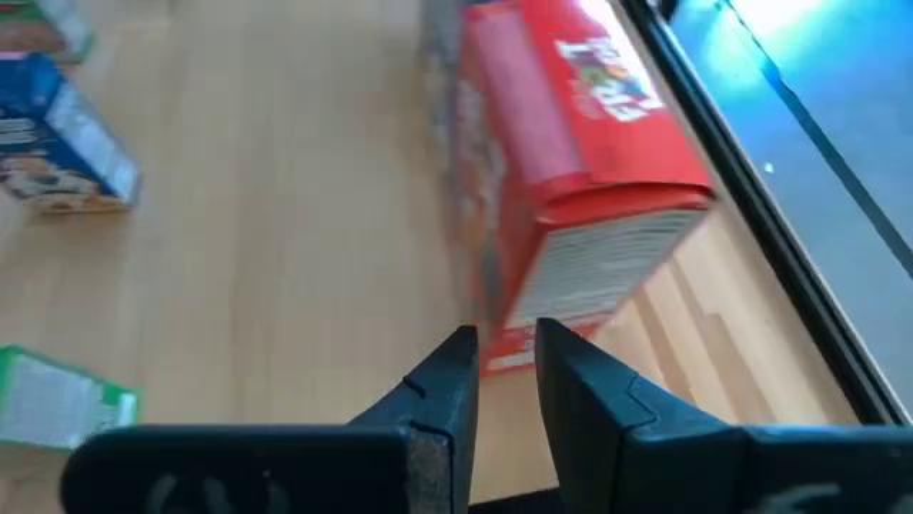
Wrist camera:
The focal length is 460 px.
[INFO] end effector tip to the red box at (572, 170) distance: 1.6 inches.
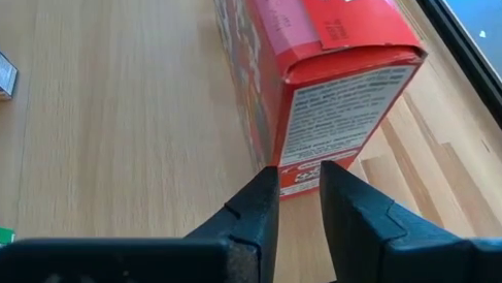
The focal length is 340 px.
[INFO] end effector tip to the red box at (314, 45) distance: 1.7 inches.
